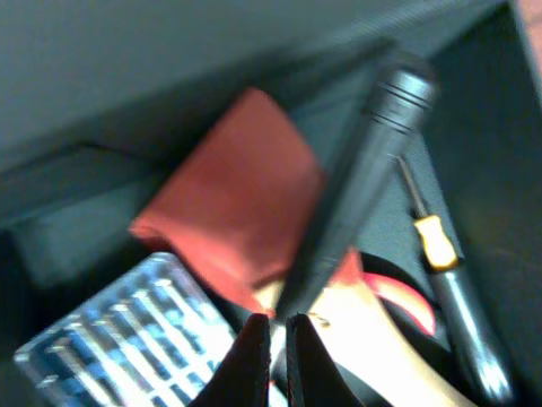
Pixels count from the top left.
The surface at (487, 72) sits 111 mm from the camera.
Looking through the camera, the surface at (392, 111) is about 88 mm away.
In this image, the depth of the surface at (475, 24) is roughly 109 mm.
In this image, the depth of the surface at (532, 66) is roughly 94 mm.
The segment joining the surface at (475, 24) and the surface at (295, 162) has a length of 70 mm.
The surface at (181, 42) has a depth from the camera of 92 mm.
